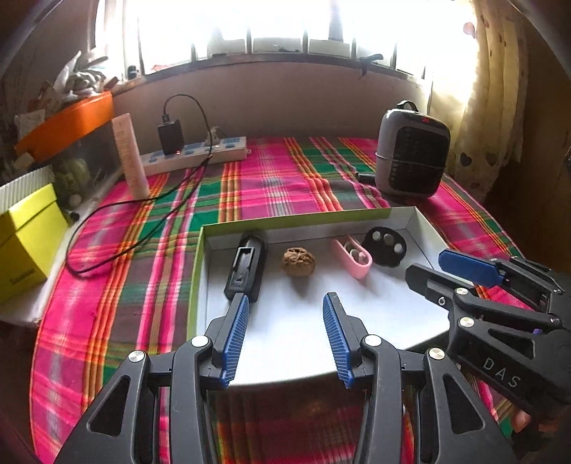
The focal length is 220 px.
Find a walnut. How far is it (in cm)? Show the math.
Position in the image: (298, 261)
Edge pixels: (281, 261), (315, 263)
Size in pixels = sqrt((315 - 281)^2 + (263 - 261)^2) = 34 px
Real size ≈ 3.0 cm
Depth = focal length * real size / size in pixels = 220 * 3.0 / 34 = 19.4 cm
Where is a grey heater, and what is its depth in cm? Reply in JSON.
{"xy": [410, 157], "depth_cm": 25.5}
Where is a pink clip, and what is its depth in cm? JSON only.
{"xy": [352, 257], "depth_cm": 19.6}
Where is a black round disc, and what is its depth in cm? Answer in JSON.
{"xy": [385, 246], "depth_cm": 20.4}
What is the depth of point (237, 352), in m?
0.085
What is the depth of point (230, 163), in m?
0.380
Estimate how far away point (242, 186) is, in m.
0.318
